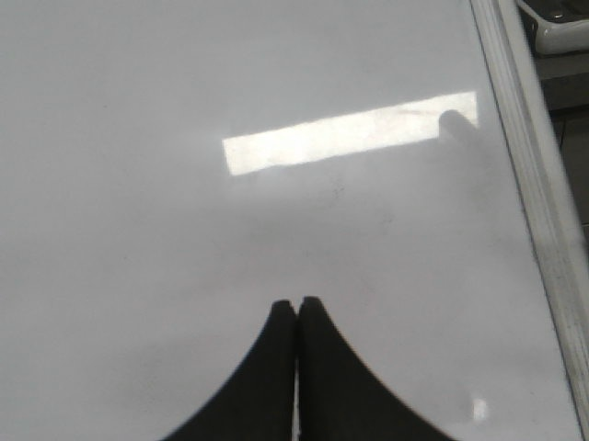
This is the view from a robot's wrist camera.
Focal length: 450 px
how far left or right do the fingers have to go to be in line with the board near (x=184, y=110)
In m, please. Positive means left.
+0.058

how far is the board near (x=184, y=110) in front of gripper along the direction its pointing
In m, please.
0.140

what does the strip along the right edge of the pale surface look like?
It's a light grey strip with lines running along its length.

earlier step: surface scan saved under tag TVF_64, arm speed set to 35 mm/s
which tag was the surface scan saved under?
The surface scan was saved under tag TVF_64.

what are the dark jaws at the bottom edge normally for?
gripping and picking up objects

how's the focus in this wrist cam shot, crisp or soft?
a bit soft

